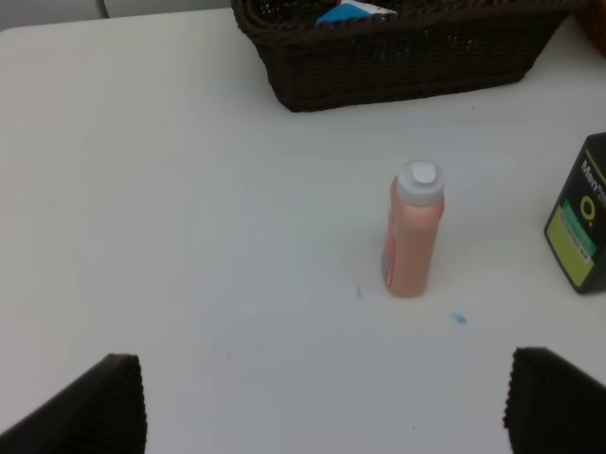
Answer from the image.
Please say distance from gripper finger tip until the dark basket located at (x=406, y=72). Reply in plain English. 436 millimeters, roughly.
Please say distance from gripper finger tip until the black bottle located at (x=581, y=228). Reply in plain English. 325 millimeters, roughly.
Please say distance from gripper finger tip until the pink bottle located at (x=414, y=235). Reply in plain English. 248 millimeters, roughly.
